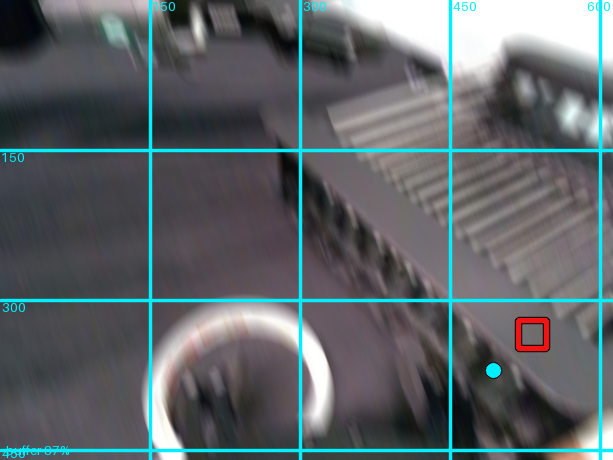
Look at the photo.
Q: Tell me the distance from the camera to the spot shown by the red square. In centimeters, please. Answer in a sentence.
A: The image puts the spot shown by the red square at a depth of 12 cm.
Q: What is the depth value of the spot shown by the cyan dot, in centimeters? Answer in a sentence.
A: Relative to the camera, the spot shown by the cyan dot sits at a depth of 19 cm.
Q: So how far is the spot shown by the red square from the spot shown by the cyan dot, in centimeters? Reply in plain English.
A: Straight-line distance, the spot shown by the red square to the spot shown by the cyan dot: 8 cm.
